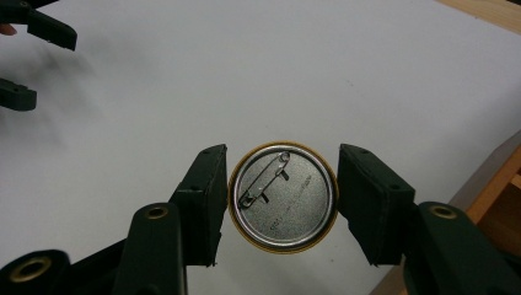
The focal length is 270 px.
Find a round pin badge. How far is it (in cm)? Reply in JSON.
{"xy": [283, 198], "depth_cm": 8.7}
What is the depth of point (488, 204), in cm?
13.3
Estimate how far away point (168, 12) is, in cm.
34.2
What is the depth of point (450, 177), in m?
0.20
